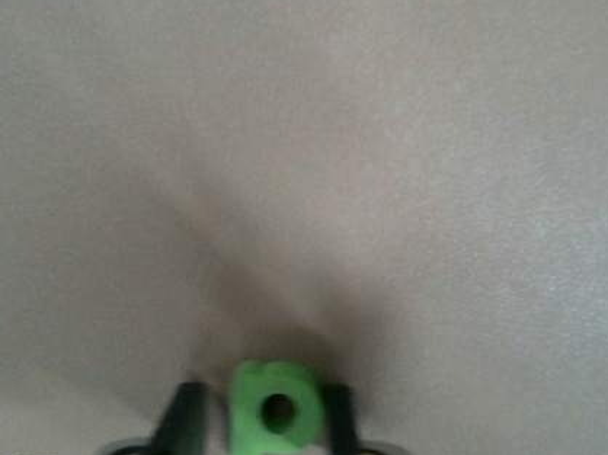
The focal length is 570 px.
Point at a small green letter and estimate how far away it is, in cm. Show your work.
Position in the image: (277, 410)
Edge pixels: (232, 420), (322, 420)
Span in pixels = 322 - 232 = 90 px
Physical span ≈ 2.3 cm
Depth = focal length × physical span / span in pixels = 570 × 2.3 / 90 = 14.6 cm
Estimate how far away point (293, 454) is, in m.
0.16
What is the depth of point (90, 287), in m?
0.15
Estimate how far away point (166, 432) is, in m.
0.13
